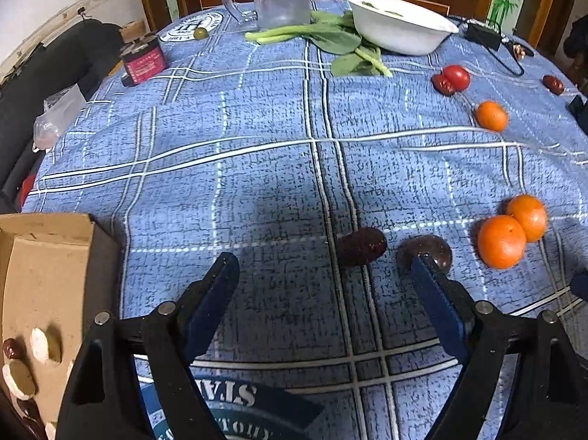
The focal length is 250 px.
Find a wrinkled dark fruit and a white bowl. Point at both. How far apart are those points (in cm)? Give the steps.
Wrinkled dark fruit: pixel (363, 245), depth ≈ 12.7 cm
White bowl: pixel (416, 32), depth ≈ 23.2 cm
Difference across the image ≈ 21.9 cm
Depth difference = 23.2 − 12.7 = 10.5 cm
Distance = √(difference across the image² + depth difference²) = √(21.9² + 10.5²) = 24.3 cm
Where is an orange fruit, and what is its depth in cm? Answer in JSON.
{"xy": [501, 238], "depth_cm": 11.8}
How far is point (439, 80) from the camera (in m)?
0.229
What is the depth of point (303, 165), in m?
0.169
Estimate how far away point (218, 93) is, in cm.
19.9
